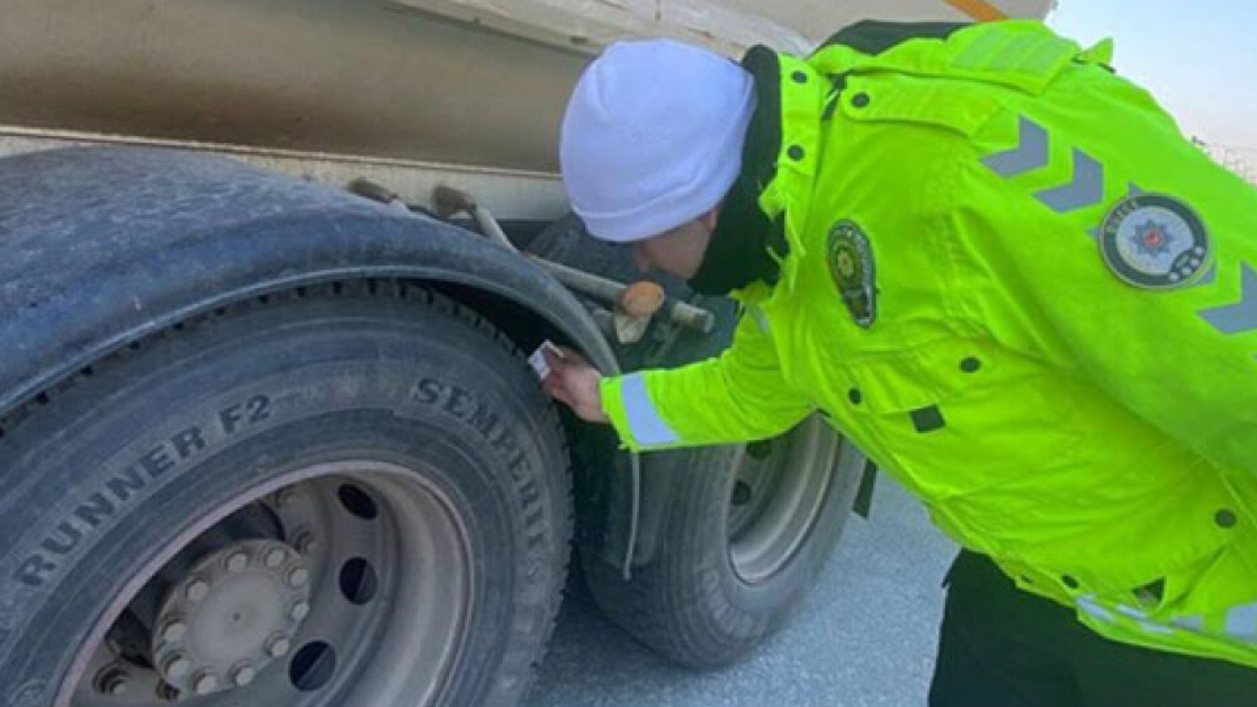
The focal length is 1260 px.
What depth does the camera see the truck tire @ x=735, y=547 at (meters)? Tell me briefly.
Answer:
Approximately 2.3 metres.
How far into the scene is the white knit beanie @ x=654, y=136, counting from the camera (meters)? Tell me briefly.
Answer:
The white knit beanie @ x=654, y=136 sits about 1.1 metres away.
So how far away from us is the point at x=270, y=626 in this picture (meters)? Tell me briefly.
Answer:
1.5 metres from the camera.
Work out how far the wheel hub cap @ x=231, y=616 is from the camera's viewpoint. Measure in meters. Tell me briefly.
Answer:
The wheel hub cap @ x=231, y=616 sits about 1.5 metres away.
Let me know the depth of the point at x=97, y=533. Measure in meters. Tell me briefly.
Answer:
Somewhere near 1.2 metres.
distance the truck tire @ x=735, y=547 and the wheel hub cap @ x=231, y=616
Measure in meters. Tell me briefly.
Answer:
About 1.1 metres apart.
Are the camera and the jacket collar @ x=741, y=202 separated by more than 0.7 metres?
Answer:
Yes
If I'm looking through this camera, how far away is the point at x=1078, y=117 (meters)? Tell me briefly.
Answer:
About 1.0 metres.
